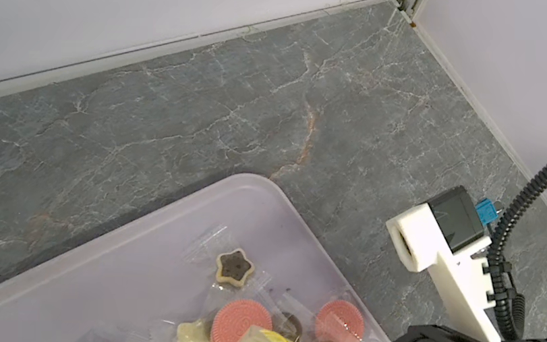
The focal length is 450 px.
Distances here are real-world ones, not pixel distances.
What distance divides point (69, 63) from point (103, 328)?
0.237 m

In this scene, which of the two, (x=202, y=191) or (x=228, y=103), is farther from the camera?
(x=228, y=103)

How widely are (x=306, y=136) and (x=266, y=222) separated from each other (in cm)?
10.8

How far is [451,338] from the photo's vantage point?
22.1cm

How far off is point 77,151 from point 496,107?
19.56 inches

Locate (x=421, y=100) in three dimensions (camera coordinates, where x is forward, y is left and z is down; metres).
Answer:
(0.561, -0.188, -0.085)

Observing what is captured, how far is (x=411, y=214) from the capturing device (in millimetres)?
221

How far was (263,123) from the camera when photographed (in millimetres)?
496

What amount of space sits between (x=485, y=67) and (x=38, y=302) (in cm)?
55.4

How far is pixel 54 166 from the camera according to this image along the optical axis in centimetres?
43.3

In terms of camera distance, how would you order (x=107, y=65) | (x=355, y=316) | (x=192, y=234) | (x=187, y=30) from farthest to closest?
(x=187, y=30)
(x=107, y=65)
(x=192, y=234)
(x=355, y=316)

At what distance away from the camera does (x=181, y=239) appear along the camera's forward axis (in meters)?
0.416

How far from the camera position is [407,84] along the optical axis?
22.45 inches

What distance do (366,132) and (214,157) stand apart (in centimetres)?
16.8

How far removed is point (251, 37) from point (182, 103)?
0.384ft

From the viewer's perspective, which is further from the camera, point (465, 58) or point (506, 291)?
point (465, 58)

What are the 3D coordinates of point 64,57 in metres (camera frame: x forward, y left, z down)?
(0.491, 0.172, -0.090)

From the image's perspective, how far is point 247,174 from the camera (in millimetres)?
447

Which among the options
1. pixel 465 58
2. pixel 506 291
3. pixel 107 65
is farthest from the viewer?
pixel 465 58

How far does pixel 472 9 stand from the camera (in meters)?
0.599

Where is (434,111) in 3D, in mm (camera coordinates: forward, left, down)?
(558, -204, -72)

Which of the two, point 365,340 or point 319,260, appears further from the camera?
point 319,260

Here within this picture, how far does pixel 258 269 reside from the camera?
0.411m
